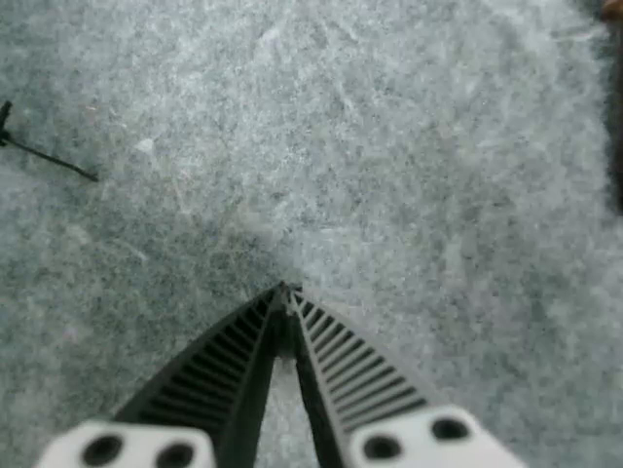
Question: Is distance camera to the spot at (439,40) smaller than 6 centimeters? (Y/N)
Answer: N

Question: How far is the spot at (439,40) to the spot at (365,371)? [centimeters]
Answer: ~10.1 centimeters

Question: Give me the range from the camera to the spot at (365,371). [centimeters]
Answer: ~9.0 centimeters

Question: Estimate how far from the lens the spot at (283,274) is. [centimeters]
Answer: ~13.2 centimeters

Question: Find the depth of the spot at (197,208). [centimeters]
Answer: ~13.3 centimeters

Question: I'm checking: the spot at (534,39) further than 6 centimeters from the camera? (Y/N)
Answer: Y

